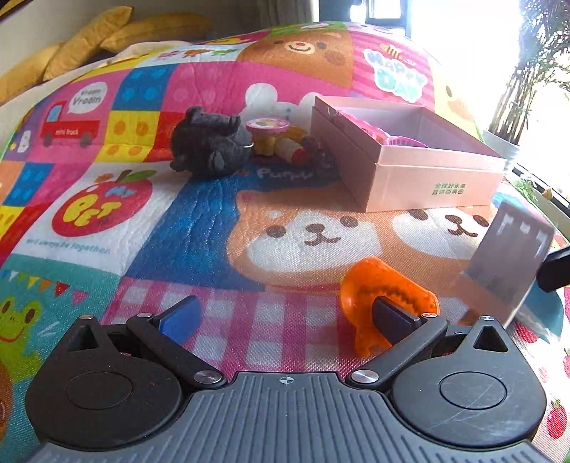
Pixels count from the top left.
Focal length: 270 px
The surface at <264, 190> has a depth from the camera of ten inches.
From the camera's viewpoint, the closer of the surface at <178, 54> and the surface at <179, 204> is the surface at <179, 204>.
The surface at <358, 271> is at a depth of five inches.
